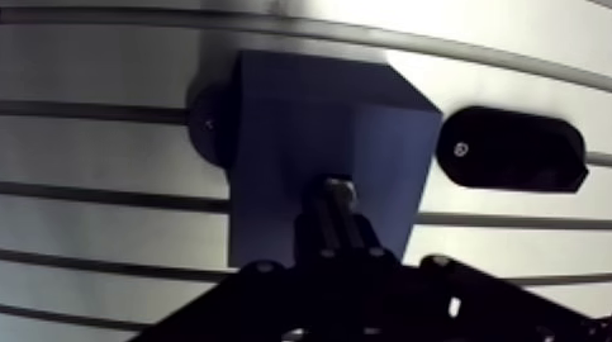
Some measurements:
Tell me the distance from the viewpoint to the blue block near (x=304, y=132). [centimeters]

17.0

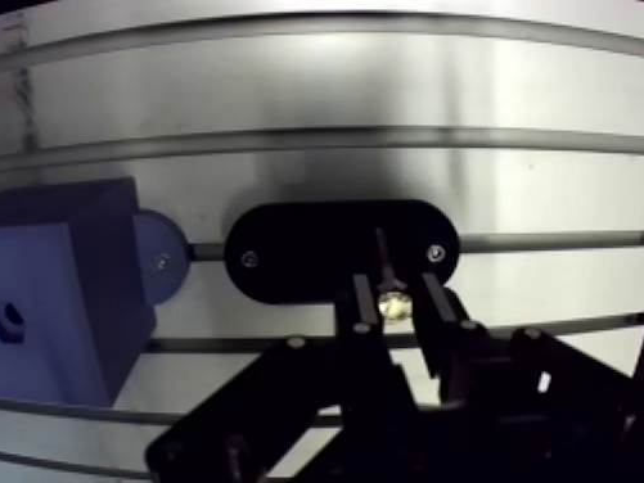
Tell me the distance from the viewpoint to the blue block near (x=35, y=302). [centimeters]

15.2

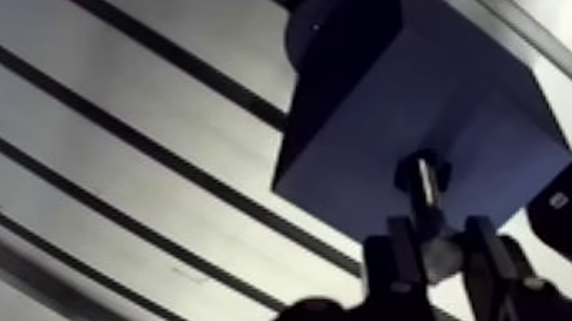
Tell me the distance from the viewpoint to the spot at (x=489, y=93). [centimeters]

19.0

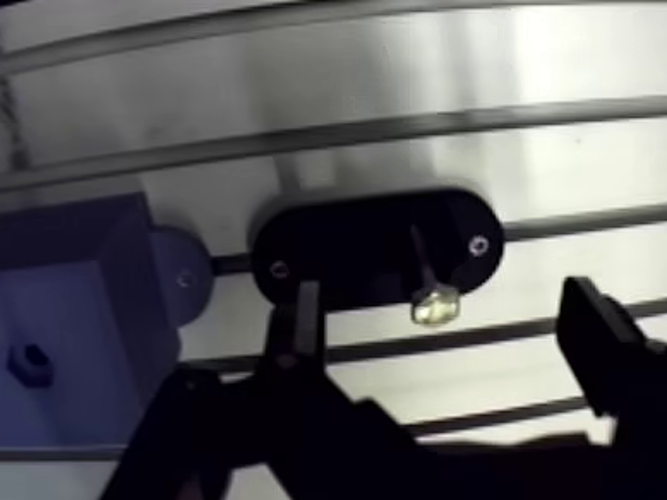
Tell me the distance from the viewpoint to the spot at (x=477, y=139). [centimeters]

25.8

